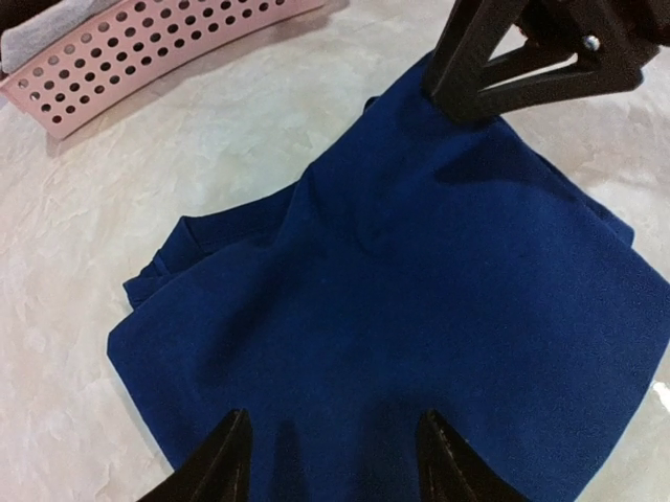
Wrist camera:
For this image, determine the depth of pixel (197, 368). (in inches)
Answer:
roughly 5.3 in
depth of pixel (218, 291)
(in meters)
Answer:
roughly 0.143 m
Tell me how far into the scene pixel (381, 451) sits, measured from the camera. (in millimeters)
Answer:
roughly 121 mm
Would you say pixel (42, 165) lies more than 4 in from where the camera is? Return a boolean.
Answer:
true
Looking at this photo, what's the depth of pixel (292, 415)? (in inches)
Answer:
roughly 5.1 in
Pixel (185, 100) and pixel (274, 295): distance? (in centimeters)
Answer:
roughly 18.0 cm
